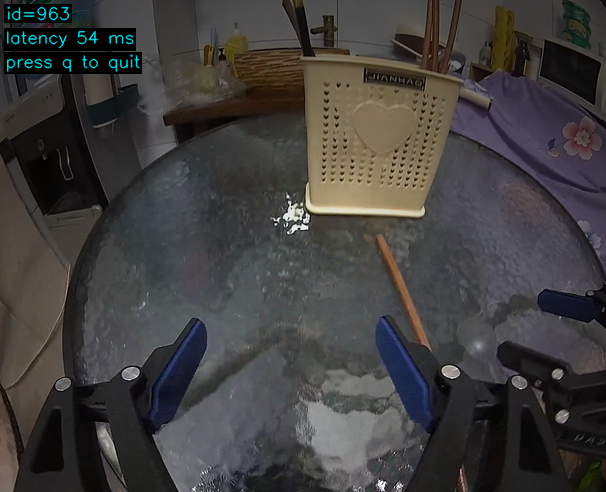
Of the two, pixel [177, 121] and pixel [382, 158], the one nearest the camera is pixel [382, 158].
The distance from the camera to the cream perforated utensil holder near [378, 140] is 21 centimetres.
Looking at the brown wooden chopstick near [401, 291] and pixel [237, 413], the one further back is the brown wooden chopstick near [401, 291].
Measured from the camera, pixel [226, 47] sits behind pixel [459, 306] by 61 centimetres.
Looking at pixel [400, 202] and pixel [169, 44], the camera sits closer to pixel [400, 202].
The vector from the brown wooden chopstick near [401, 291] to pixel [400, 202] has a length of 11 centimetres.
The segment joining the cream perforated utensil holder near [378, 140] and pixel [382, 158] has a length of 2 centimetres.
